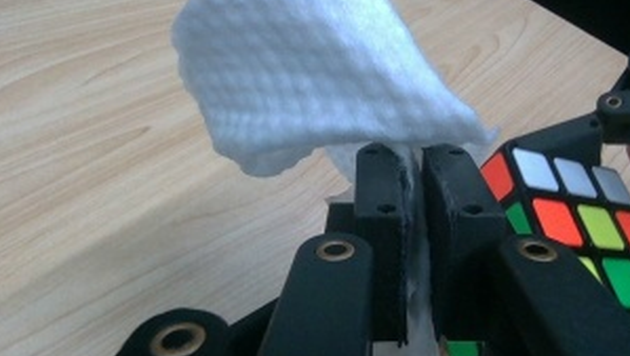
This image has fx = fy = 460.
Query: the depth at the white wipe near x=308, y=70?
1. 8.2 in
2. 2.8 in
3. 5.7 in
4. 4.0 in
Result: 4
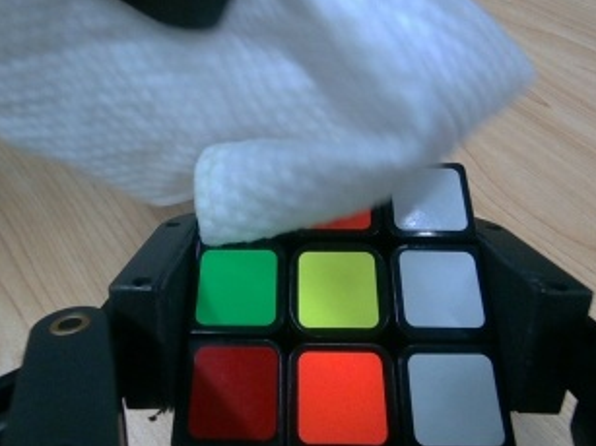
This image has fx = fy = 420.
Query: the depth at the puzzle cube near x=340, y=332?
1. 6.7 in
2. 3.2 in
3. 4.6 in
Result: 2
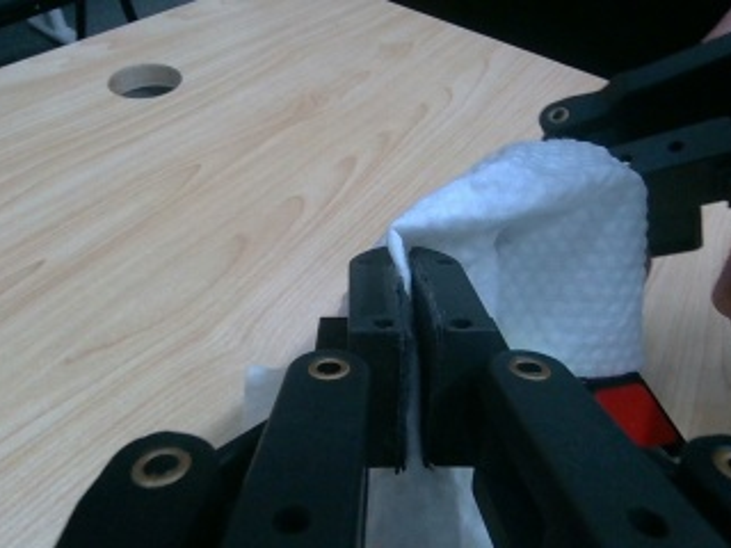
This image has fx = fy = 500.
Query: the depth at the white wet wipe near x=558, y=254?
1. 2.0 in
2. 4.0 in
Result: 2
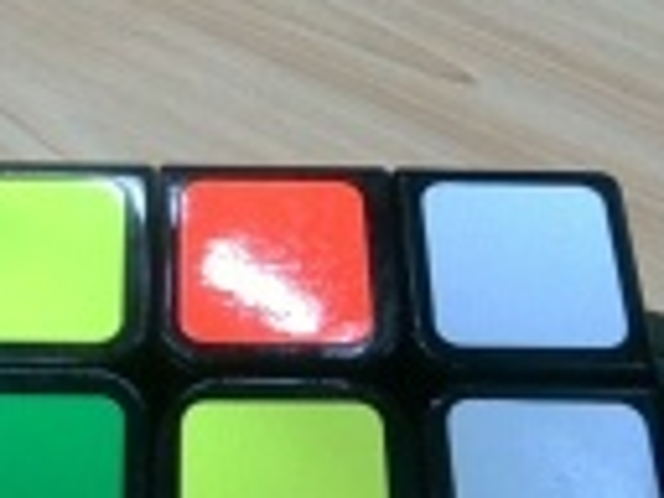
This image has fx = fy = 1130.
Query: the depth at point x=38, y=287?
1. 2.1 in
2. 3.4 in
Result: 2
